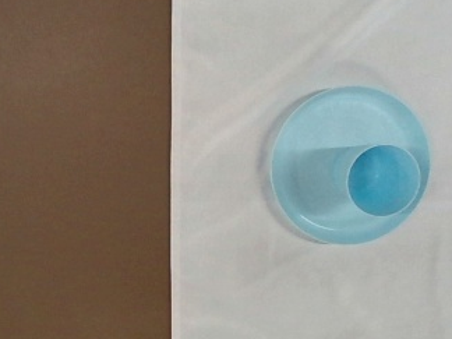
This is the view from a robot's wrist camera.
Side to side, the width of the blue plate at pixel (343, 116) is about 0.19 m.
